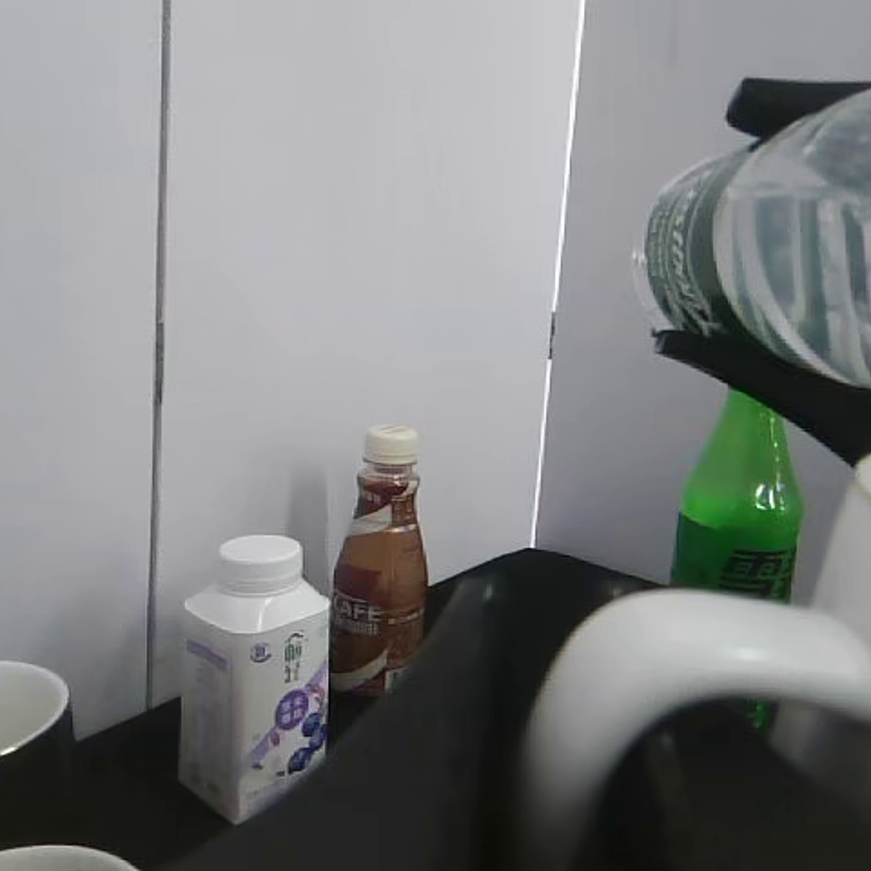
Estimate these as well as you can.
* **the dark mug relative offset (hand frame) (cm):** 21.4 left; 17.3 down; 19.0 forward
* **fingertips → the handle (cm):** 4.5
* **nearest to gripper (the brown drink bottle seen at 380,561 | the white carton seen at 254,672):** white carton
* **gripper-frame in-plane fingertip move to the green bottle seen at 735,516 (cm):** 10.0 right; 13.5 down
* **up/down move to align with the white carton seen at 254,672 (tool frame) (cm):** 18.7 down
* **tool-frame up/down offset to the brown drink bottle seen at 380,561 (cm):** 20.1 down
